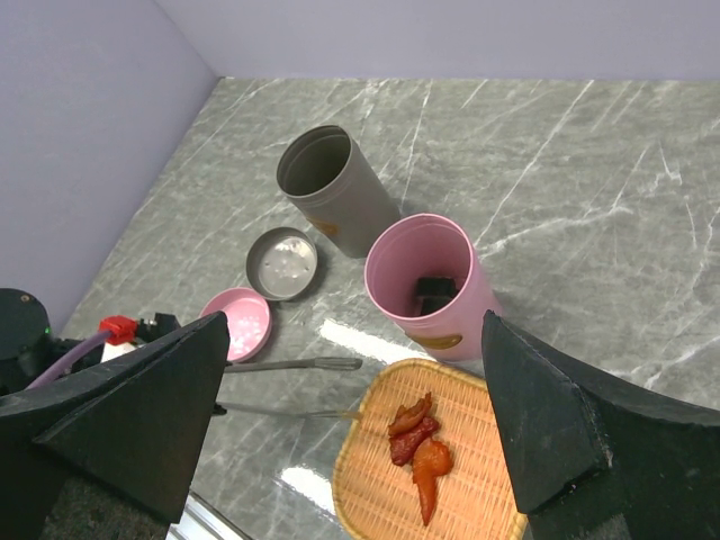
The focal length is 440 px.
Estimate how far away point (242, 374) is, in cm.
62.3
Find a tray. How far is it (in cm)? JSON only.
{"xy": [484, 506], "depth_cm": 42.4}
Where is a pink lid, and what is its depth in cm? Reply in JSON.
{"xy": [239, 321], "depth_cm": 65.5}
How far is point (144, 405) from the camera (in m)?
0.095
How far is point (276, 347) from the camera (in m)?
0.619
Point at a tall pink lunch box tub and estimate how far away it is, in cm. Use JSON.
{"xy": [433, 281], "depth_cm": 51.1}
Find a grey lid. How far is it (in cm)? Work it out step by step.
Position in the image: (280, 261)
Endpoints: (256, 291), (308, 238)
Span in pixels = sqrt((308 - 256)^2 + (291 - 238)^2) = 74 px
Physical span ≈ 11.0 cm
Distance from the camera = focal length * physical span / span in pixels = 440 * 11.0 / 74 = 65.4 cm
